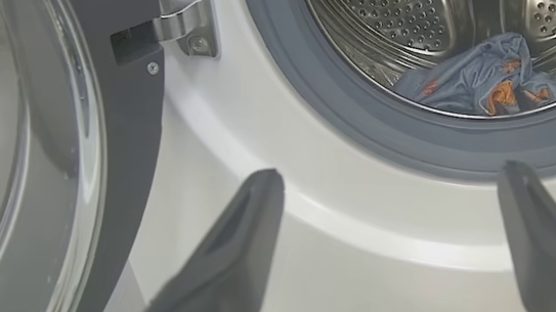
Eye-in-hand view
I need to know which is nearer the camera, the spot at pixel 481,147 or the spot at pixel 67,153.
[1] the spot at pixel 67,153
[2] the spot at pixel 481,147
1
Distance of the spot at pixel 117,234 from the lens?
[1] 0.345 m
[2] 0.226 m
1
Work out how far the spot at pixel 415,184 is from the camera's viewpoint.
[1] 0.182 m
[2] 0.397 m
2
How much distance lies between the spot at pixel 421,150 and the spot at pixel 481,147, point to point?
[1] 0.027 m
[2] 0.048 m
2
What's the camera's distance to the spot at pixel 310,147?
[1] 0.276 m
[2] 0.128 m
[3] 0.404 m
[4] 0.188 m
3
Need to know the nearer one: the spot at pixel 421,150 or the spot at pixel 66,148.
[1] the spot at pixel 66,148
[2] the spot at pixel 421,150
1
